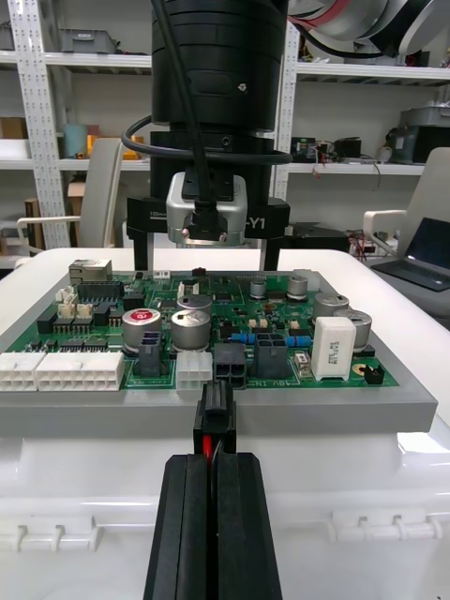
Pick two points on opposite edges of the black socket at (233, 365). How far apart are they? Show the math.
Actual size ≈ 1.3 cm
Edge pixels: (214, 365), (246, 365)
Size in pixels = 246 - 214 = 32 px
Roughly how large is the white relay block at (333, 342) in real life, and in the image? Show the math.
Actual size ≈ 2.5 cm
Edge pixels: (330, 378), (336, 317)
Size in pixels = √((336 - 330)² + (378 - 317)²) = 61 px
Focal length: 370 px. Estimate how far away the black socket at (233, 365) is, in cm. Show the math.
Distance = focal length × actual size / size in pixels = 370 × 1.3 / 32 = 15.0 cm
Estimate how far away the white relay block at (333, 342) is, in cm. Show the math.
Distance = focal length × actual size / size in pixels = 370 × 2.5 / 61 = 15.2 cm
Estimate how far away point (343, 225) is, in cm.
292.6
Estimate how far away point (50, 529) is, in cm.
15.3
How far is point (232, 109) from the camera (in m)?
0.208
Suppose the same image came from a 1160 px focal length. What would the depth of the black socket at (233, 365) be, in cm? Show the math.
Distance = focal length × actual size / size in pixels = 1160 × 1.3 / 32 = 47.1 cm
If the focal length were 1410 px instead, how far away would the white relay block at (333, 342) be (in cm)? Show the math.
Distance = focal length × actual size / size in pixels = 1410 × 2.5 / 61 = 57.8 cm
